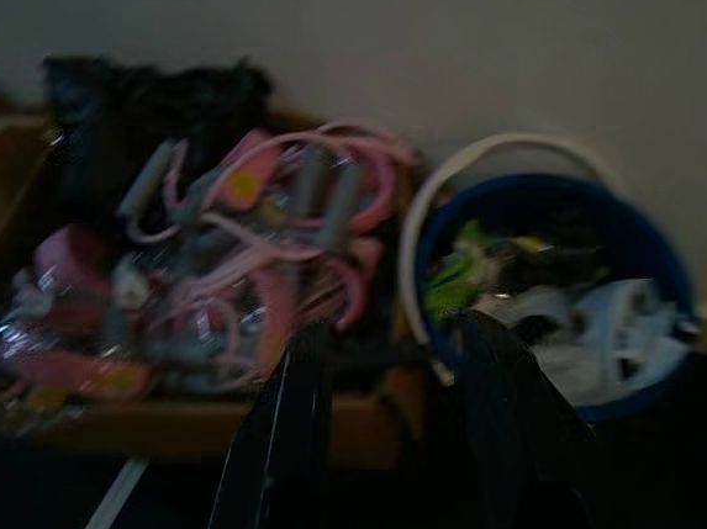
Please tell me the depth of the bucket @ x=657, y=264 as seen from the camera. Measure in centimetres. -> 58 cm
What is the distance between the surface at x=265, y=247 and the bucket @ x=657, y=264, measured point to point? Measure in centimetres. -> 46 cm
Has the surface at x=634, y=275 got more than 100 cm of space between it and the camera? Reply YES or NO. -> NO
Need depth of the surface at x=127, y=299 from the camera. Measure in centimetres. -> 58 cm
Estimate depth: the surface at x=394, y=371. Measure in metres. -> 0.53 m
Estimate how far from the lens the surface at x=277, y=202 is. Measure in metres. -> 0.58 m
